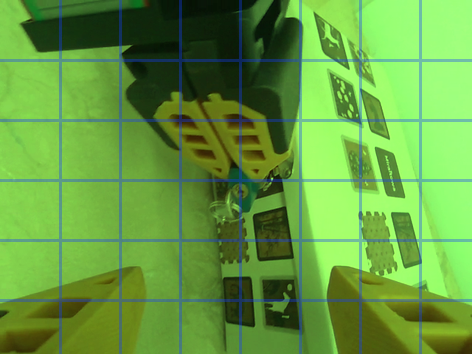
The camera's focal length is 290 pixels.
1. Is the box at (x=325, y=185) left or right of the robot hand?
right
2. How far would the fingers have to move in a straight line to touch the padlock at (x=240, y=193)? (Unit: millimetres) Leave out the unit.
53
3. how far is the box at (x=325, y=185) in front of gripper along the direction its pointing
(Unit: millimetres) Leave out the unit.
81
